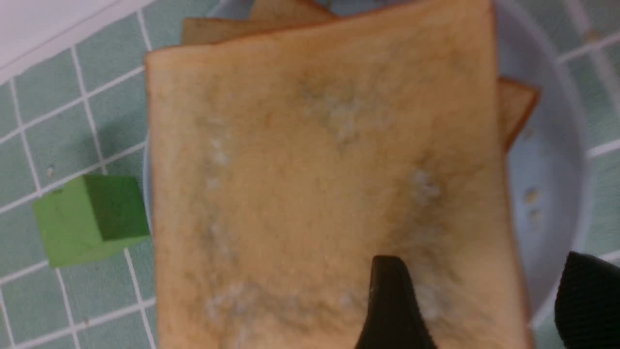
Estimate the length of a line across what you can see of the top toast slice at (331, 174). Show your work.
Actual size ≈ 12.4 cm
Edges: (152, 174), (507, 174)
Size in pixels = 507 - 152 = 355 px
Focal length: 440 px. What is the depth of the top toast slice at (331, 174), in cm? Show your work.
Distance from the camera = focal length · actual size / size in pixels = 440 · 12.4 / 355 = 15.4 cm
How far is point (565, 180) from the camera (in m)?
0.182
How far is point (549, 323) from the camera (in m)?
0.180
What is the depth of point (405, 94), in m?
0.147
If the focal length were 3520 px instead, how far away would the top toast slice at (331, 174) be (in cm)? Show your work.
Distance from the camera = focal length · actual size / size in pixels = 3520 · 12.4 / 355 = 123.0 cm
